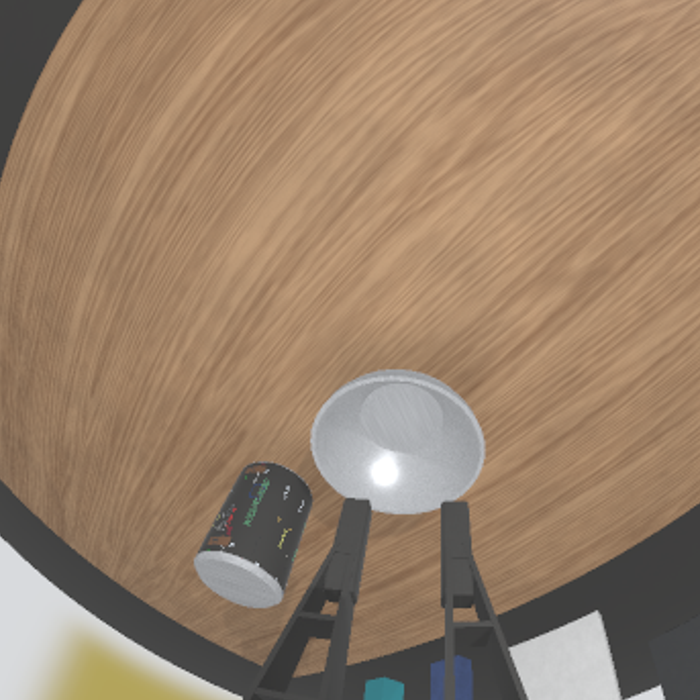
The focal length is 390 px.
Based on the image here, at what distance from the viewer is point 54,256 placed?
0.29m

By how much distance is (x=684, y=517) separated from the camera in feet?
3.35

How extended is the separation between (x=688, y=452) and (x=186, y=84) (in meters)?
0.51

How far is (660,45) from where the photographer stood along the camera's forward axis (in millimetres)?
139

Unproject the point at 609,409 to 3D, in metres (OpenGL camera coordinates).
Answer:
(0.198, -0.041, -0.248)

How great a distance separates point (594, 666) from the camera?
1101 mm

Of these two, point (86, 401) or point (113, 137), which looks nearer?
point (113, 137)

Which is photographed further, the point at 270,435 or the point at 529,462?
the point at 270,435

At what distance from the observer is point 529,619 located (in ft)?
4.69

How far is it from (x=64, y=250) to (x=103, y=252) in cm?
5.6

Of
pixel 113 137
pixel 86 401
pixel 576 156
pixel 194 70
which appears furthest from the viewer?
pixel 86 401

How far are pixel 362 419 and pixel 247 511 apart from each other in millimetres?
114

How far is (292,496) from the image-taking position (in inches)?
12.02

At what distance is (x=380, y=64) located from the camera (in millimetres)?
194

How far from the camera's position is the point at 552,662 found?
1.30m

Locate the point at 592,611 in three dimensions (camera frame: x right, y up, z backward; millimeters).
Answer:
(1181, -1305, -1346)

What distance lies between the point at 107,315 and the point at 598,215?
0.39 metres
